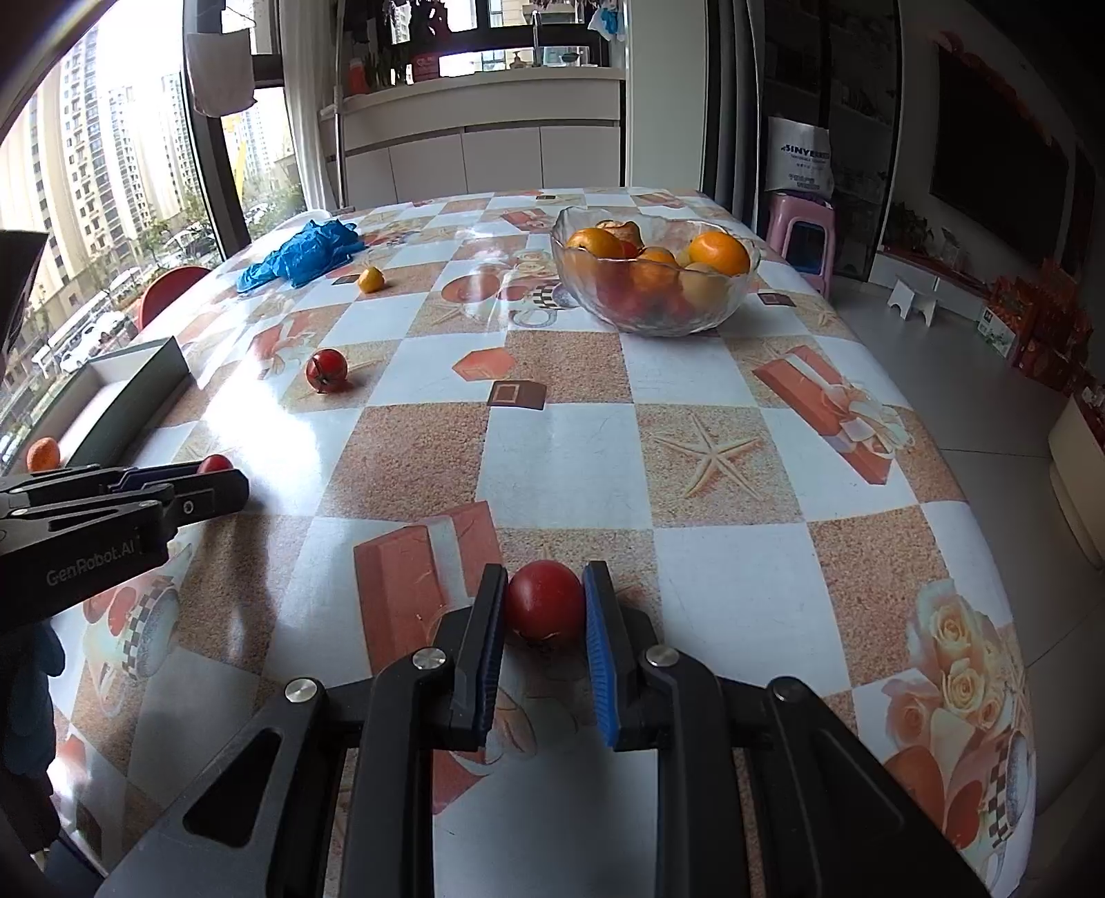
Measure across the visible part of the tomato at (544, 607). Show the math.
Physical size ≈ 2.1 cm
Opposite edges: (544, 560), (544, 639)
Size in the image = 639 - 560 = 79 px
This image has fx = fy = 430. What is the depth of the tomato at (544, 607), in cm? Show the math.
Depth = focal length * physical size / size in the image = 430 * 2.1 / 79 = 11.4 cm
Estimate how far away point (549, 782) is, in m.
0.089
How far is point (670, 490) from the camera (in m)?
0.152
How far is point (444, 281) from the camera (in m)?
0.291
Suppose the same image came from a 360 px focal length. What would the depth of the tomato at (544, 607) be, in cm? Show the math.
Depth = focal length * physical size / size in the image = 360 * 2.1 / 79 = 9.6 cm
